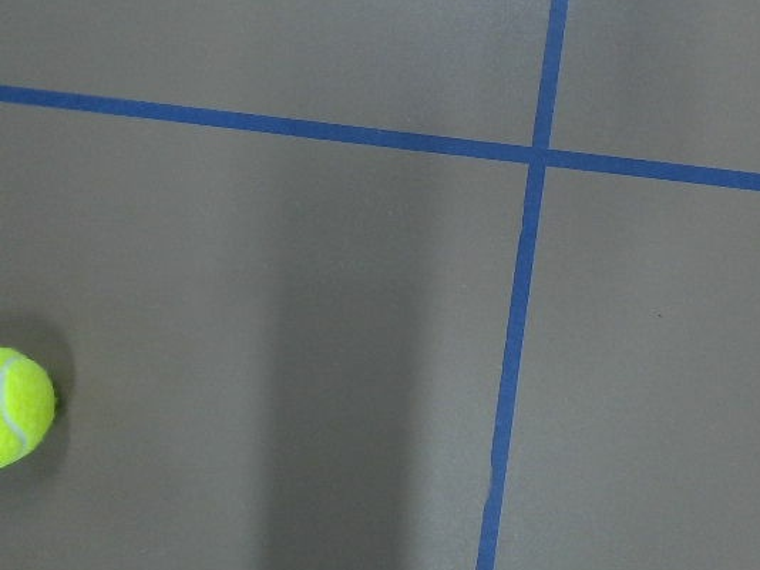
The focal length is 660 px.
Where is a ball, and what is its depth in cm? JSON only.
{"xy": [26, 389], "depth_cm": 36.3}
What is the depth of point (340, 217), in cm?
39.5
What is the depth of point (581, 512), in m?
0.386
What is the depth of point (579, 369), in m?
0.388
